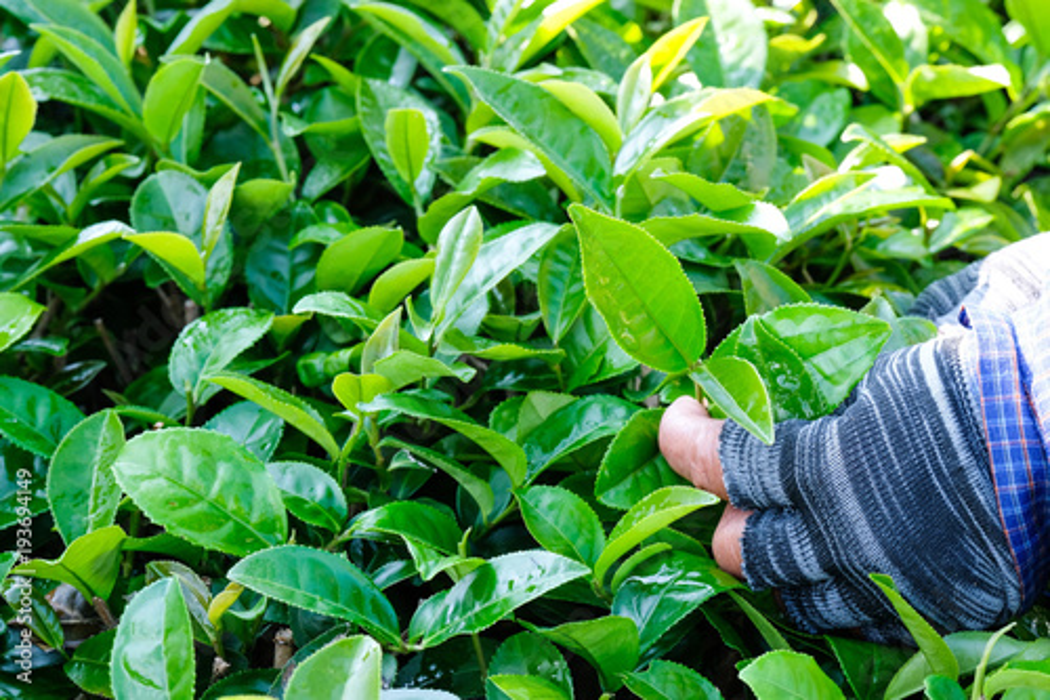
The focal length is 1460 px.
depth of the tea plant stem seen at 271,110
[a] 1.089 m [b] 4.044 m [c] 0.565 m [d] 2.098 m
c

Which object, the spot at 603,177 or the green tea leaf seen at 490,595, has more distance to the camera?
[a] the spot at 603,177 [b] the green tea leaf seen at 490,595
a

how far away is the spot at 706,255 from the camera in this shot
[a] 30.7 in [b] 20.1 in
b

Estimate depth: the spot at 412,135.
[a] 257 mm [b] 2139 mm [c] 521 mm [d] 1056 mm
c

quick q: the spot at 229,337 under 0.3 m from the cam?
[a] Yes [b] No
b

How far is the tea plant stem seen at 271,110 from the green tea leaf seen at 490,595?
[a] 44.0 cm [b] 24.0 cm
b

